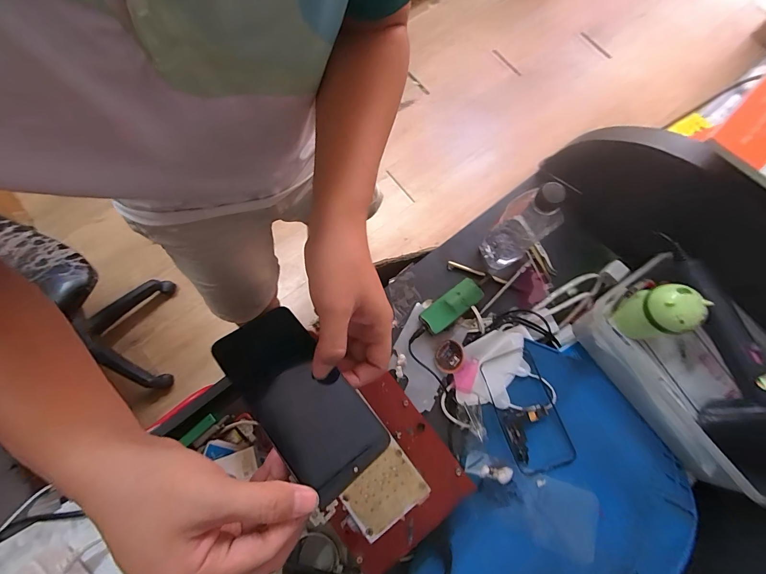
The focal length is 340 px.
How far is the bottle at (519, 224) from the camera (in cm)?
46.9
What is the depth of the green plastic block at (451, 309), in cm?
52.7
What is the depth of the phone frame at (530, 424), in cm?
45.9
